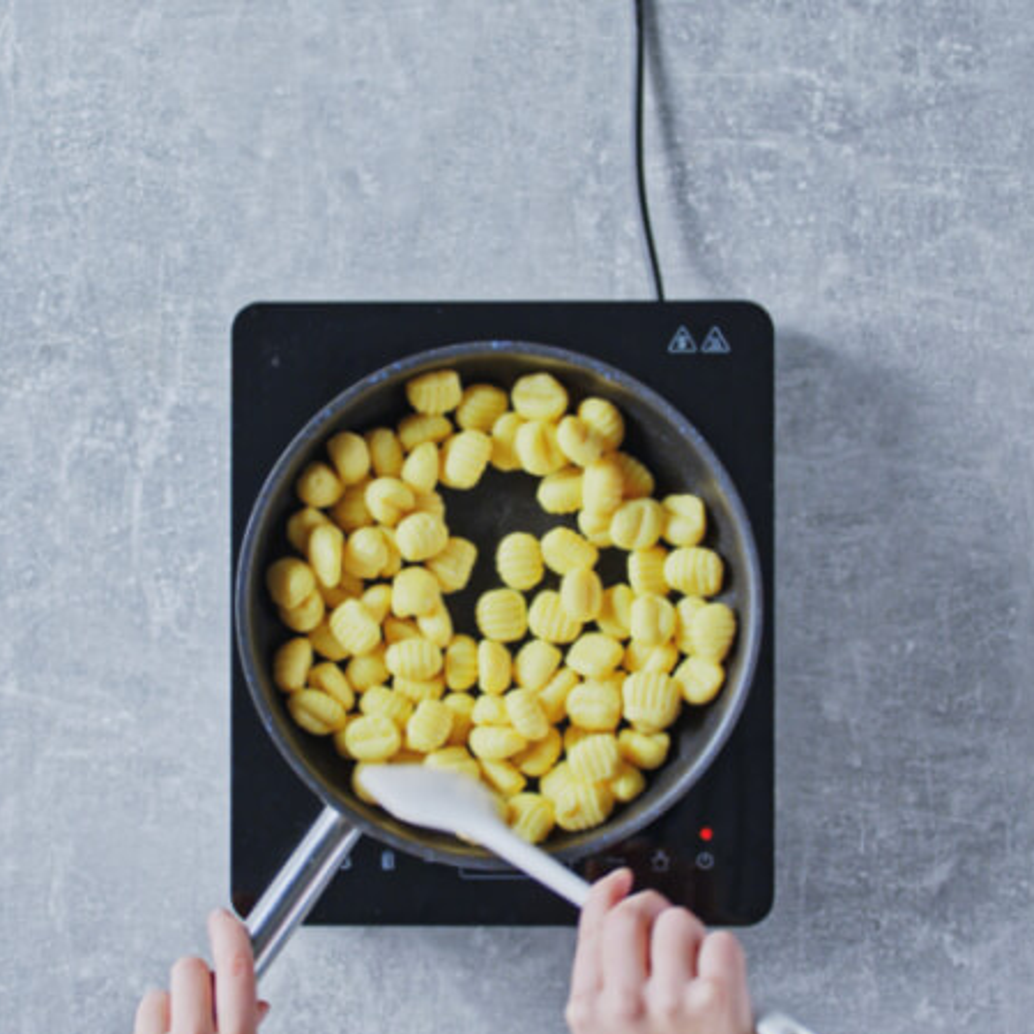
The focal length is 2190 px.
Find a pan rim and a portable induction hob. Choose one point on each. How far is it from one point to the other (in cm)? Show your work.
Pan rim: pixel (740, 560), depth ≈ 119.3 cm
Portable induction hob: pixel (738, 431), depth ≈ 122.7 cm
Offset across the image ≈ 7.2 cm
Depth offset = 122.7 − 119.3 = 3.4 cm
Distance = √(offset across the image² + depth offset²) = √(7.2² + 3.4²) = 8.0 cm
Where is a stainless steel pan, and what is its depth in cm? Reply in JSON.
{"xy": [484, 530], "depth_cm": 125.6}
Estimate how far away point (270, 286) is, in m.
1.311
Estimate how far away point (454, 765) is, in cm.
120.8
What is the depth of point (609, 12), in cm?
131.6
